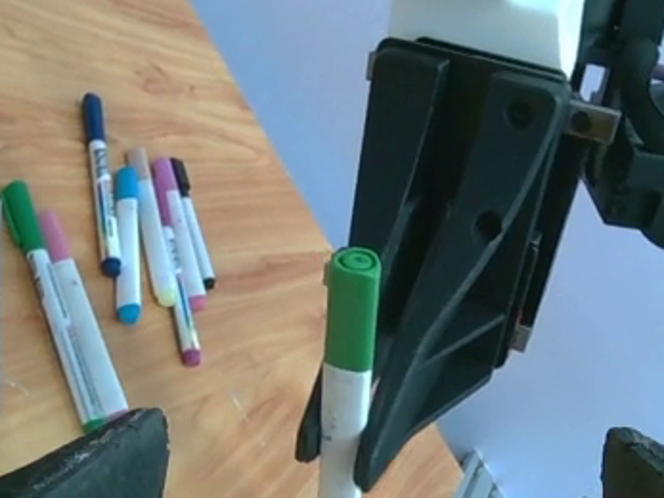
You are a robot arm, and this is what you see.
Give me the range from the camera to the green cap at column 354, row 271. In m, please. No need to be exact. 0.17m
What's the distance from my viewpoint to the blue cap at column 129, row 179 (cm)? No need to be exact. 47cm
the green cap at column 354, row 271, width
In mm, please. 12mm
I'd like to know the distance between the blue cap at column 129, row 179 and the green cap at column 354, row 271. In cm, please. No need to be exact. 34cm
